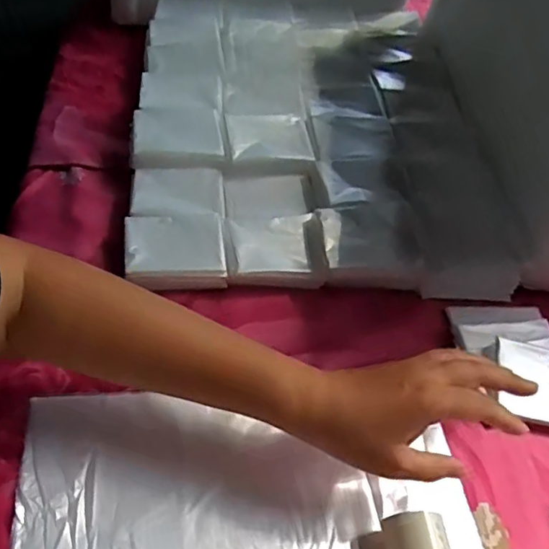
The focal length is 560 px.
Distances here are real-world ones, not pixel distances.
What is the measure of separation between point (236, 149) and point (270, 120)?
2.38 inches

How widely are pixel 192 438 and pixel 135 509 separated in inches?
2.52

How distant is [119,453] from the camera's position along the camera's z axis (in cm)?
38.0

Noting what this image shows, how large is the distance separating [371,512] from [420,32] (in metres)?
0.577

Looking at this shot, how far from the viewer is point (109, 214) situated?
0.520 metres

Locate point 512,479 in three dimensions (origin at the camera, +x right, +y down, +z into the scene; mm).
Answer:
(172, 151, 434)

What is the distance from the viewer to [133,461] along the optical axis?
0.379m

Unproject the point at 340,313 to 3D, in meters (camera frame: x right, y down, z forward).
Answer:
(0.056, 0.035, 0.504)

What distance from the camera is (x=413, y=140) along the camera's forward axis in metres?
0.595

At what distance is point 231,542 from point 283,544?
0.035 metres

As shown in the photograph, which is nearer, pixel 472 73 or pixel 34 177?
pixel 34 177

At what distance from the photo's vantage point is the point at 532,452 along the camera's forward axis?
0.449 meters

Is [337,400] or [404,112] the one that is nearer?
[337,400]

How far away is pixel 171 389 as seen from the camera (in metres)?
0.343

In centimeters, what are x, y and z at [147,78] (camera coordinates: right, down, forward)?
(-13.5, -20.5, 59.3)

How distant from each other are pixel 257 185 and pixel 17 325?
0.299 m

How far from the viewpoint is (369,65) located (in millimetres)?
679

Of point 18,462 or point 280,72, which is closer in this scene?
point 18,462

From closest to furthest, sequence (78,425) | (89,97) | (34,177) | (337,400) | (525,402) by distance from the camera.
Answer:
(337,400) < (78,425) < (525,402) < (34,177) < (89,97)

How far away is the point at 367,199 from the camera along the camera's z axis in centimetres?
52.8

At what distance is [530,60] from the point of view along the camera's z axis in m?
0.579

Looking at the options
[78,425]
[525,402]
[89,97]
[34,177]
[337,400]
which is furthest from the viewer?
[89,97]

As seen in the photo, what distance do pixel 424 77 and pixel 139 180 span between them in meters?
0.351
